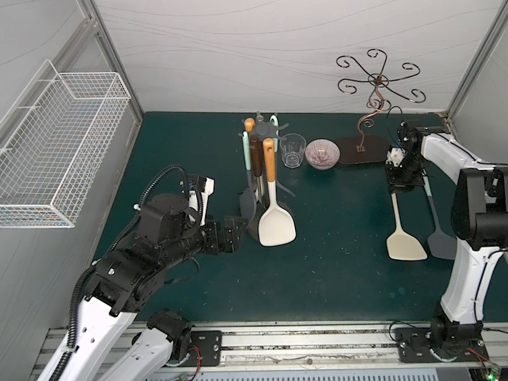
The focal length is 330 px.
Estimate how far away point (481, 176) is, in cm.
55.9
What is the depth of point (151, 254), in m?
0.498
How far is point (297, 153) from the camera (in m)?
1.098
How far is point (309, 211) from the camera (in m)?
0.976
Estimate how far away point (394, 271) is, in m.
0.864
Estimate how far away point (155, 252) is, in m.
0.495
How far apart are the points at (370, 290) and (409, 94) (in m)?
0.514
